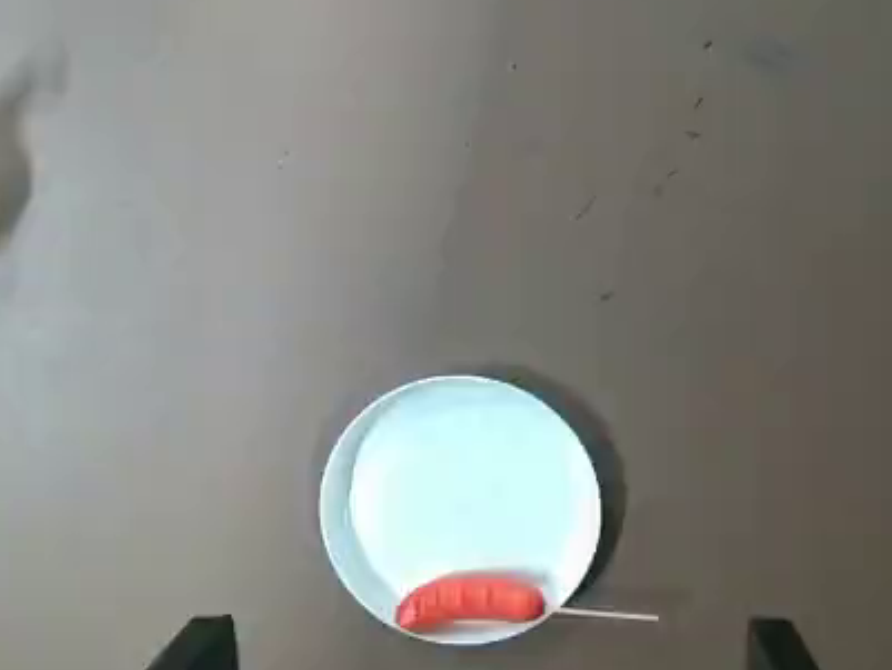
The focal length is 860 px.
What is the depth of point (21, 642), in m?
0.594
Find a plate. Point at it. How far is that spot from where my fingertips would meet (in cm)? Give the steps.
Where the fingertips would meet: pixel (498, 626), depth ≈ 15.6 cm
Plate: pixel (457, 475), depth ≈ 57.3 cm
Ahead = object depth − fingertip depth = 57.3 − 15.6 = 41.7 cm
Right of the fingertips ≈ -5.0 cm
Down from the fingertips ≈ 4.6 cm
Straight-line distance = √(ahead² + right² + down²) = √(41.7² + (-5.0)² + 4.6²) = 42.2 cm
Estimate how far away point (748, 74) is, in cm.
54.0
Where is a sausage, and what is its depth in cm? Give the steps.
Position in the image: (461, 597)
Edge pixels: (400, 606), (541, 593)
Apparent size = √((541 − 400)² + (606 − 593)²) = 142 px
Real size ≈ 9.3 cm
Depth = focal length × real size ÷ apparent size = 860 × 9.3 ÷ 142 = 56.3 cm
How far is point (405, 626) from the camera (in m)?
0.563
